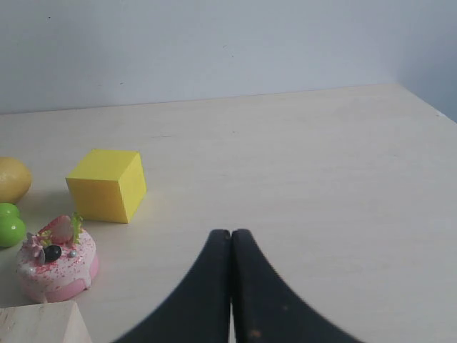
<question>How far away does the yellow cube sit from the point where this was shot? Answer in a sentence.</question>
<answer>The distance from the camera to the yellow cube comes out to 14.2 inches.</answer>
<question>need width of the yellow cube
Answer in a sentence.</question>
<answer>The estimated width of the yellow cube is 3.5 inches.</answer>
